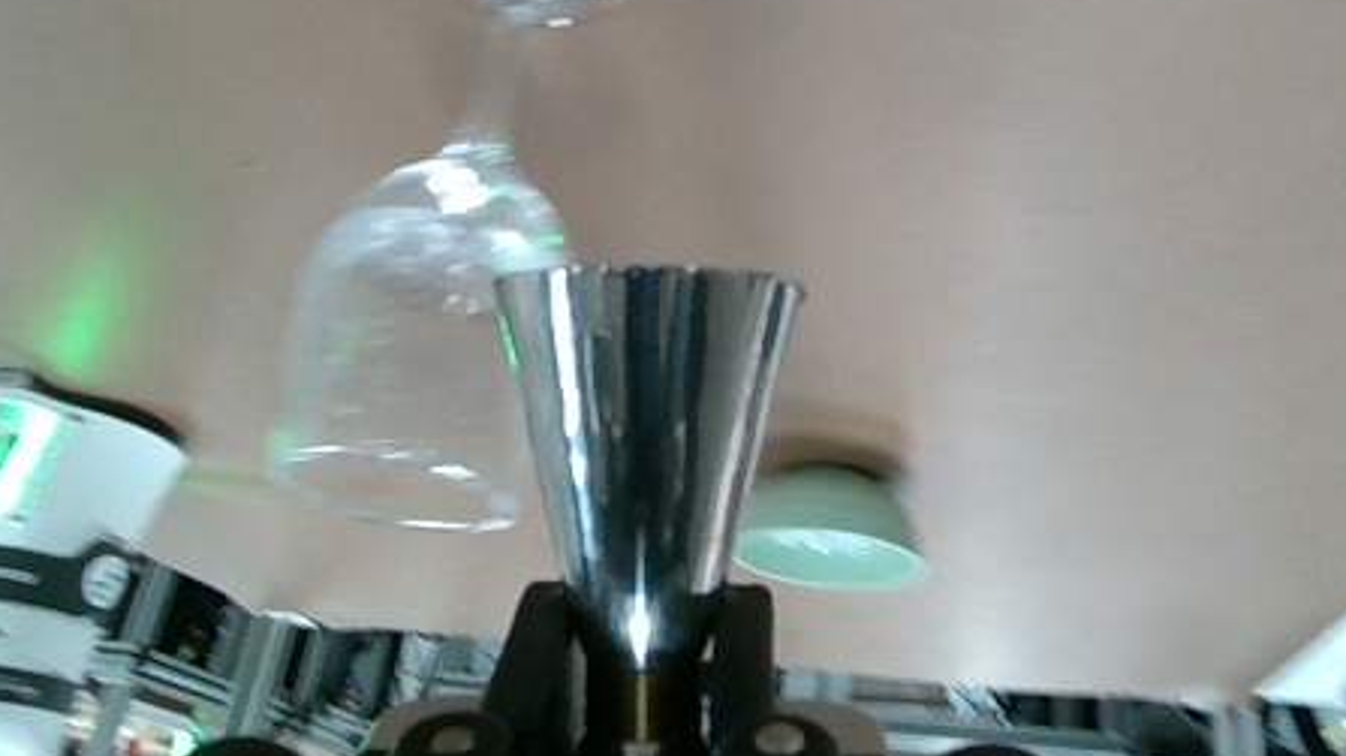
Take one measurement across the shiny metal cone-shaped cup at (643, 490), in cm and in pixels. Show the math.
True span: about 4.8 cm
Endpoints: (639, 670), (650, 269)
Apparent span = sqrt((650 - 639)^2 + (670 - 269)^2) = 401 px
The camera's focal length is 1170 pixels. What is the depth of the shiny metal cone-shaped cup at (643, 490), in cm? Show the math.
Distance from the camera = focal length * true span / apparent span = 1170 * 4.8 / 401 = 14.0 cm
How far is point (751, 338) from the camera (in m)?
0.14
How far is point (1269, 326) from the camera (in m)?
0.57
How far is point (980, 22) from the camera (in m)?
0.41
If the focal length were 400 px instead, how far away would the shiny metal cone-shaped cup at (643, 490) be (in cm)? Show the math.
Distance from the camera = focal length * true span / apparent span = 400 * 4.8 / 401 = 4.8 cm
